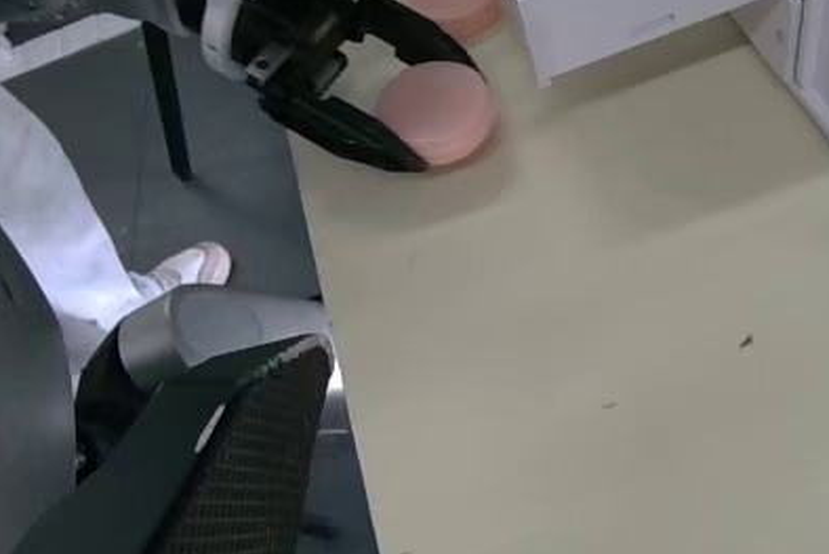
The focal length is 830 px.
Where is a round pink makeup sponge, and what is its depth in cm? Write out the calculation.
Location: (438, 106)
Endpoints: (409, 143), (474, 70)
Size in the image = √((474 − 409)² + (143 − 70)²) = 98 px
Actual size ≈ 4.6 cm
Depth = focal length × actual size / size in the image = 830 × 4.6 / 98 = 39.0 cm
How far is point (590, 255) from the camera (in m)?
0.36
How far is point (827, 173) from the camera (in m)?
0.37
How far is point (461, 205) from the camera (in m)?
0.39
